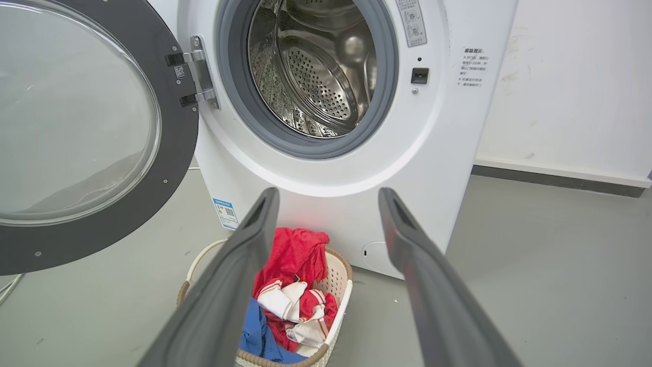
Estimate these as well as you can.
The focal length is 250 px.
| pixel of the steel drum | (x=316, y=66) |
